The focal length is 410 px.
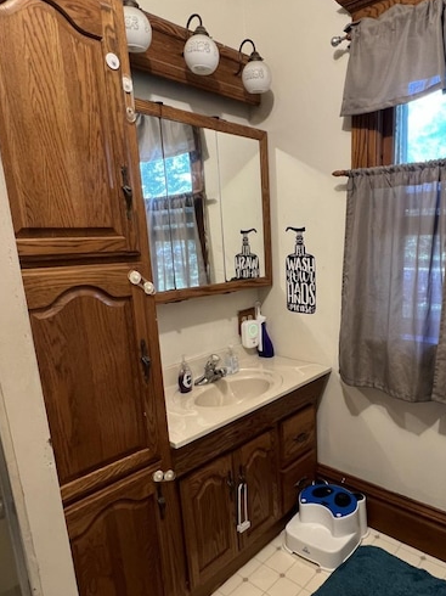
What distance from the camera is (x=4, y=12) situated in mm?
1068

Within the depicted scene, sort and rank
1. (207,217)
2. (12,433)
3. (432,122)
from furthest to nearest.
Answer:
1. (207,217)
2. (432,122)
3. (12,433)

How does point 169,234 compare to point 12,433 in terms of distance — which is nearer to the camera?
point 12,433

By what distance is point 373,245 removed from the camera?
1.68 metres

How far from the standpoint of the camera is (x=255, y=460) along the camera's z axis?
1.68 metres

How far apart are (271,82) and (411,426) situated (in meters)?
1.76

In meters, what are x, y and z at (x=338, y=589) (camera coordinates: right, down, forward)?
(0.49, 1.23, 1.54)

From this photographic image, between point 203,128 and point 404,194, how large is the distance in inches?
35.9

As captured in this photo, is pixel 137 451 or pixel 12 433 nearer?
pixel 12 433

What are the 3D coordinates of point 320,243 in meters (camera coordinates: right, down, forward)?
(0.49, -0.25, 1.95)

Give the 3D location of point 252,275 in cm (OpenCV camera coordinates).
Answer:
(17, -10, 208)

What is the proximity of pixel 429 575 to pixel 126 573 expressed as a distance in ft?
4.18

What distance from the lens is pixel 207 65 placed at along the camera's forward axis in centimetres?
172

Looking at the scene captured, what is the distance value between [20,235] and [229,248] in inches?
41.5

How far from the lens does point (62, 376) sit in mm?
1133

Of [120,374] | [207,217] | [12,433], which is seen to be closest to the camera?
[12,433]

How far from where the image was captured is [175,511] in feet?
4.58

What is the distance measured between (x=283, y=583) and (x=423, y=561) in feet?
2.16

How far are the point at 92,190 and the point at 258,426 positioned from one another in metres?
1.08

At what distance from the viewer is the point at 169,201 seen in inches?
70.8

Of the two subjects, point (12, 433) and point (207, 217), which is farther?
point (207, 217)

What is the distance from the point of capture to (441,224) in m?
1.47

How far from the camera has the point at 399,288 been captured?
1605mm
